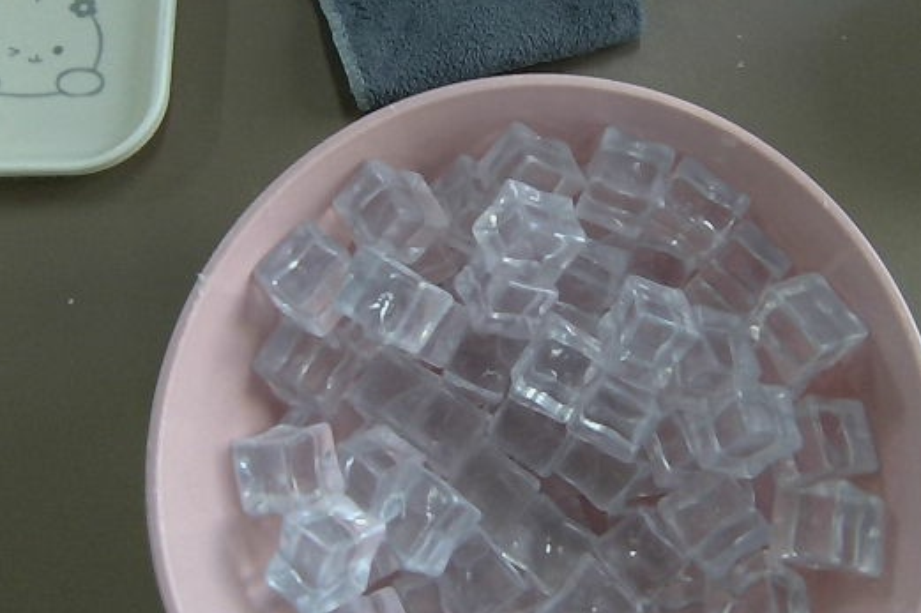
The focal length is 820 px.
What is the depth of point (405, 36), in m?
0.324
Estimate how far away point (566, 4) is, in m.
0.327
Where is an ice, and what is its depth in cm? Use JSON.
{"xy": [301, 274], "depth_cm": 23.0}
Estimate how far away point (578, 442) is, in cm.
24.7
